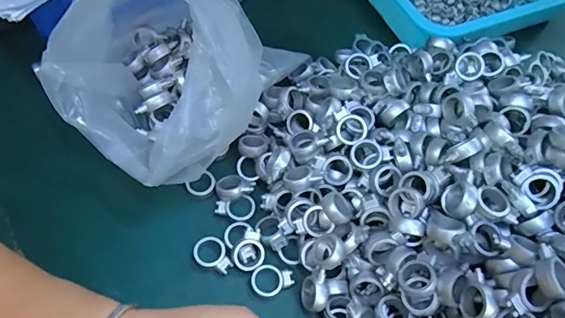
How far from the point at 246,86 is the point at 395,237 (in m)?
0.160

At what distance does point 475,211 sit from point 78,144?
338mm

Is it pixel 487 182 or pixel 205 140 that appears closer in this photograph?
pixel 487 182

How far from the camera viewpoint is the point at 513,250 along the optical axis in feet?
0.982

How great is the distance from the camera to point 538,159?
331mm

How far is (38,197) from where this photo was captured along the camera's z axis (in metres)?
0.387

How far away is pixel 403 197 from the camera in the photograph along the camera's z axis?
1.119ft

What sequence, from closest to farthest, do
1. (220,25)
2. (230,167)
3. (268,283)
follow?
(220,25), (268,283), (230,167)

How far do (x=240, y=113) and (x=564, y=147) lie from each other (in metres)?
0.240

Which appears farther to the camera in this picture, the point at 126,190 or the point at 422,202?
the point at 126,190

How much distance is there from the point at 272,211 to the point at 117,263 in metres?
0.137

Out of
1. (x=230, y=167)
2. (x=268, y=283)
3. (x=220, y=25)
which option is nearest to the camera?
(x=220, y=25)

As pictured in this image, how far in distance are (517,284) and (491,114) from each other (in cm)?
14.1

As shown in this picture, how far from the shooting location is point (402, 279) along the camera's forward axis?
32.0 cm

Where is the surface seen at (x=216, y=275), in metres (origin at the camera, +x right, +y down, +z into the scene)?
(-0.054, 0.095, 0.362)

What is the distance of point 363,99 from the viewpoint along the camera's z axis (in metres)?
0.393

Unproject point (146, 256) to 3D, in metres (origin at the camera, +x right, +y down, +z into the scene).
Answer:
(-0.114, 0.082, 0.374)

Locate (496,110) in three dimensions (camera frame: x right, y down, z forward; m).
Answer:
(0.176, -0.040, 0.366)

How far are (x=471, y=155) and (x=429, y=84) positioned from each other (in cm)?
9.4

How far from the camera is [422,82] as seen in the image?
40.3 cm

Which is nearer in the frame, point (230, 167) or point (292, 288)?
point (292, 288)

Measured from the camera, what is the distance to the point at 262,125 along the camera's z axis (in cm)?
41.6

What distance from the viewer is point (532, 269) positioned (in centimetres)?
28.3
